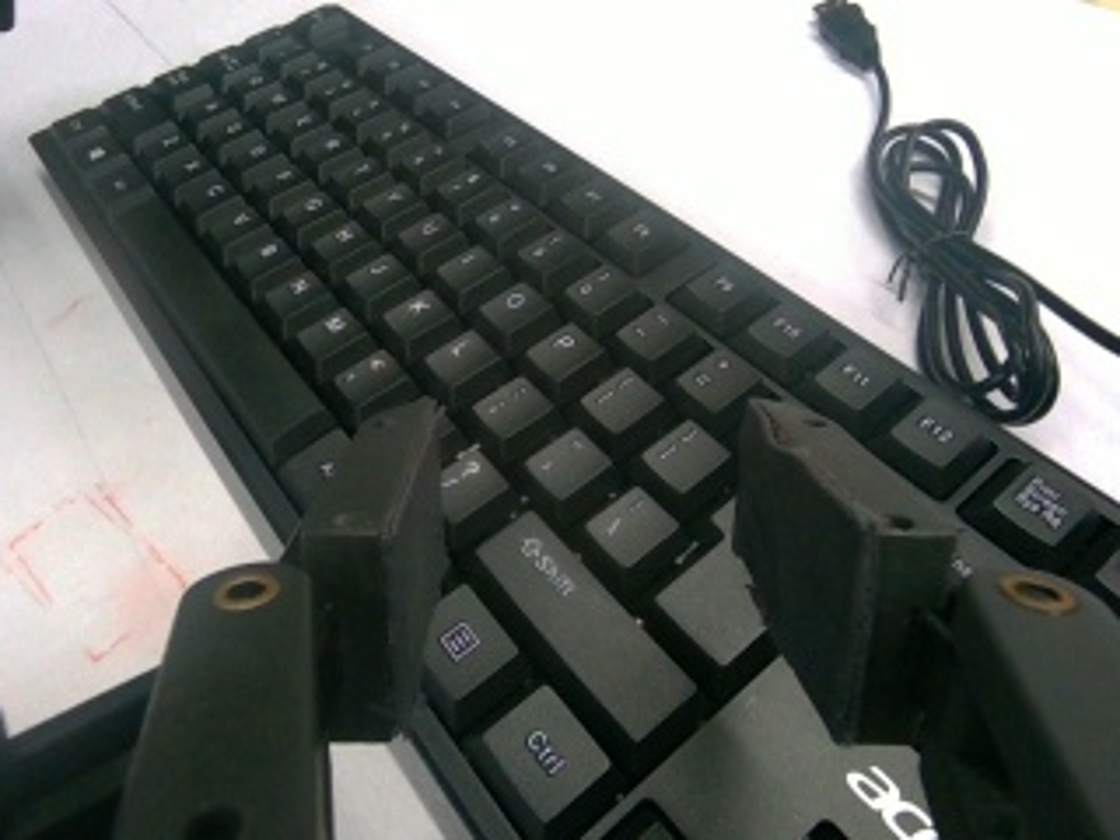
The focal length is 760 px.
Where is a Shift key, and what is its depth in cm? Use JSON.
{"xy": [621, 680], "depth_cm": 12.8}
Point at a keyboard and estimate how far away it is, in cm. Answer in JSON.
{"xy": [372, 253], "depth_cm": 20.3}
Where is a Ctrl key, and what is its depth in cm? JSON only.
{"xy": [537, 757], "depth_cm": 12.2}
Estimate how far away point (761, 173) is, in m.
0.247
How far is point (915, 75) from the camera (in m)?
0.277
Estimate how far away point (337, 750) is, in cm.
14.3
